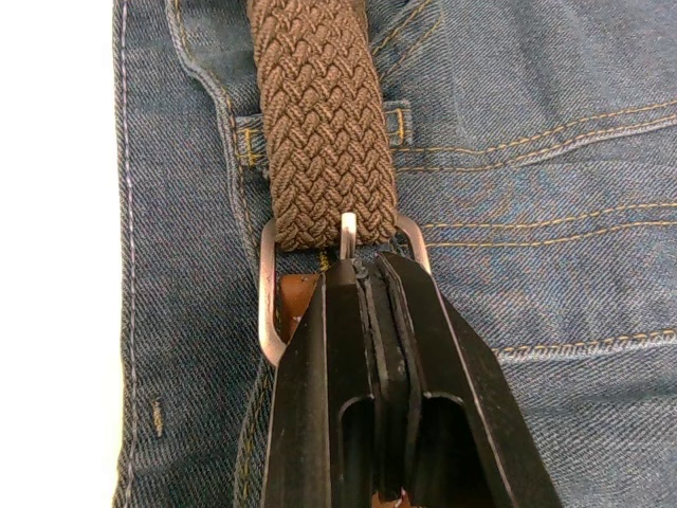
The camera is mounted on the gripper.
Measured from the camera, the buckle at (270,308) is 9.8 cm away.
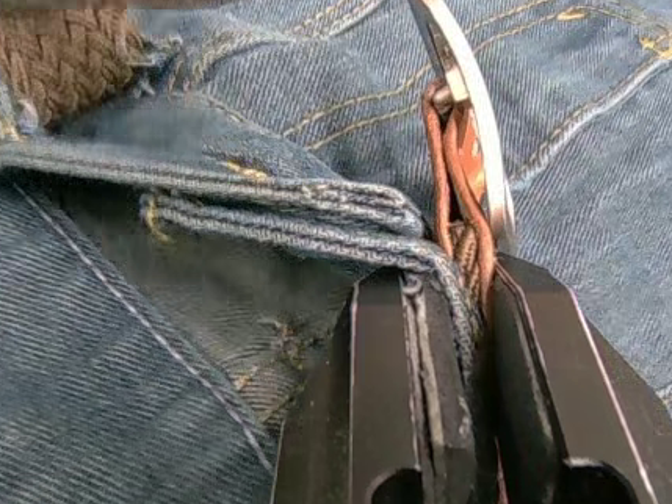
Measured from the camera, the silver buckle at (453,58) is 9.8 cm away.
